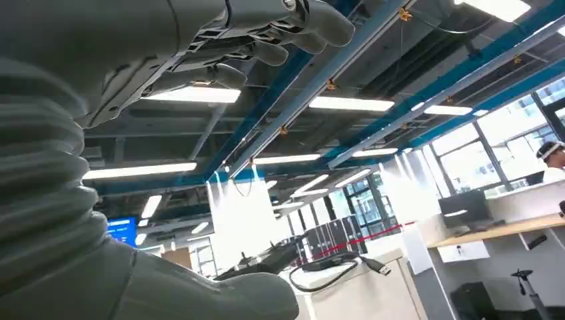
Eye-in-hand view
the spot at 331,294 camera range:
40.6 centimeters.
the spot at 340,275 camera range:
41.4 centimeters.
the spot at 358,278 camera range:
43.3 centimeters.
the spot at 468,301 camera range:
207.2 centimeters.
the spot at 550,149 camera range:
292.0 centimeters.
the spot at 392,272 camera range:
46.4 centimeters.
